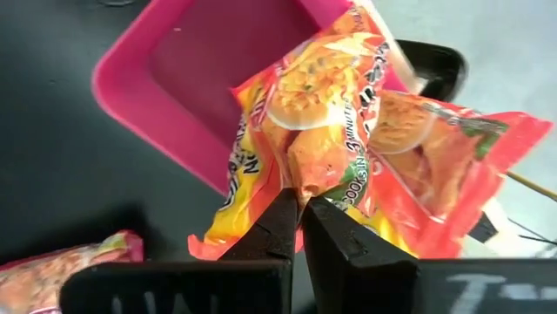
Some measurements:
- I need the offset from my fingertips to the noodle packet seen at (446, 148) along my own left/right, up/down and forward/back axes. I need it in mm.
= 77 right, then 7 up, then 43 forward
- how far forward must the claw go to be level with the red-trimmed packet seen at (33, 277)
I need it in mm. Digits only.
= 75
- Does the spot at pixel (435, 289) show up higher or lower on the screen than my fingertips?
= lower
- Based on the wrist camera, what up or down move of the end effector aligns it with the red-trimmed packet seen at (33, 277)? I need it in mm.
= 110 down
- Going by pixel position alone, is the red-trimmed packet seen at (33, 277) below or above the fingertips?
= below
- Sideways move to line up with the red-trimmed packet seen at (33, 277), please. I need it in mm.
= 199 left
